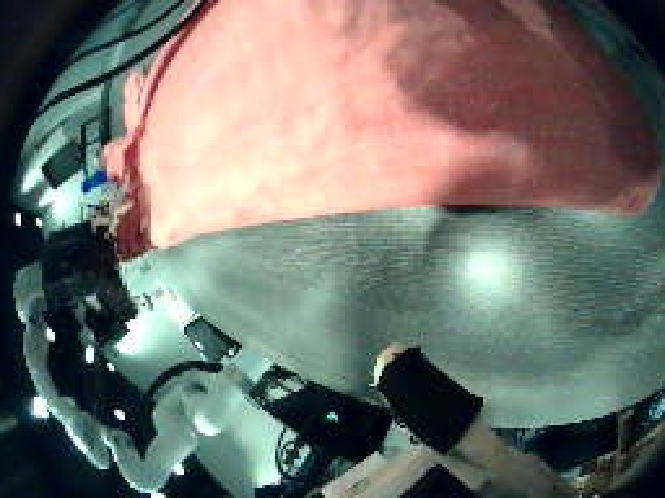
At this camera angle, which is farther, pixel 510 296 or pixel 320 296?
pixel 320 296

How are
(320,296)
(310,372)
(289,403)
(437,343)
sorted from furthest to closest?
1. (289,403)
2. (310,372)
3. (320,296)
4. (437,343)

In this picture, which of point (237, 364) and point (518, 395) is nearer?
point (518, 395)

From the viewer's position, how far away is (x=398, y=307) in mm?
113

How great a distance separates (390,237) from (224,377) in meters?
0.567

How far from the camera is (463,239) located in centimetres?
7.5

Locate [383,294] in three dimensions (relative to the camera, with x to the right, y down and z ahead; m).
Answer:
(0.031, 0.028, 0.115)

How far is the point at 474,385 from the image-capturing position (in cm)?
11.0

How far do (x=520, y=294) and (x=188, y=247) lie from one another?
38.4cm

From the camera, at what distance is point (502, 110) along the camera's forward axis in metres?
0.039

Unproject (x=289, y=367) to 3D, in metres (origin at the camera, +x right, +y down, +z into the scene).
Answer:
(-0.078, 0.199, 0.298)

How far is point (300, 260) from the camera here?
0.140m

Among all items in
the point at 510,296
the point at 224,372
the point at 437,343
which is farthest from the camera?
the point at 224,372

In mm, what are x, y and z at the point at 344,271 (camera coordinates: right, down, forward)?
(7, 14, 122)

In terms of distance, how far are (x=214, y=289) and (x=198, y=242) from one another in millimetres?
94

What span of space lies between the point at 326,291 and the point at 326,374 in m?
0.166

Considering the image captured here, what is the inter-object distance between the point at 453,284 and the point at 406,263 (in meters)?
0.027

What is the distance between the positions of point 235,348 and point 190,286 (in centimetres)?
158.6

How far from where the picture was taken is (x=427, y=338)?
0.113 meters

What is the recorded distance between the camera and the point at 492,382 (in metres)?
0.099

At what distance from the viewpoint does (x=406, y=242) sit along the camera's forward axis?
0.091 metres

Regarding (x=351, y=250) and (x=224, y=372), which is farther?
(x=224, y=372)

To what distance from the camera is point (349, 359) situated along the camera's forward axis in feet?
0.585
